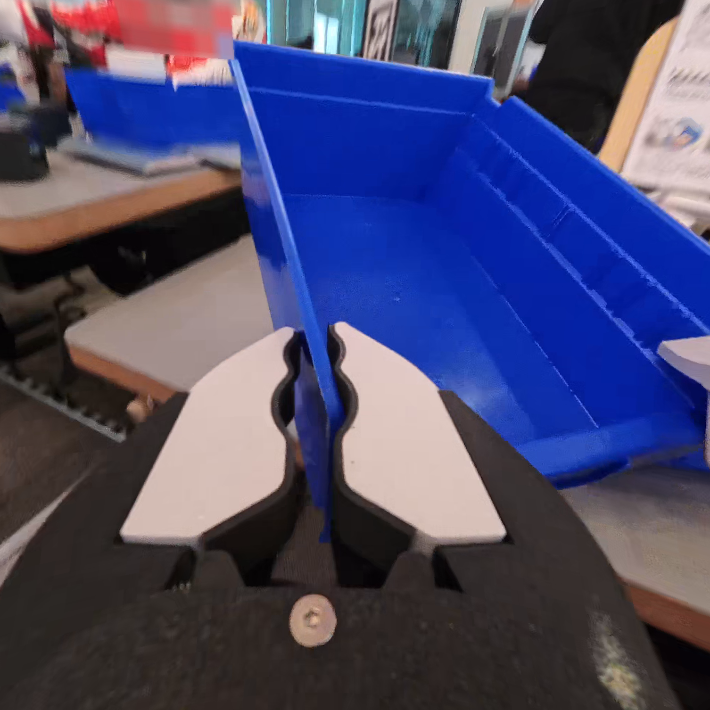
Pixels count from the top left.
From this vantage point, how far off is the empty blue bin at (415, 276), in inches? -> 11.5 in
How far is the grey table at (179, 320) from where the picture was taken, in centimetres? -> 40.2 cm
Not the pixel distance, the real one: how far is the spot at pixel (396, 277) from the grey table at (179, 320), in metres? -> 0.253 m
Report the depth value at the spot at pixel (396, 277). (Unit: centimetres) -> 28.6 cm
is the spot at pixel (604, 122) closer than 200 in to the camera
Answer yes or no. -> yes
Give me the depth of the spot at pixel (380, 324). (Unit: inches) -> 9.8 in
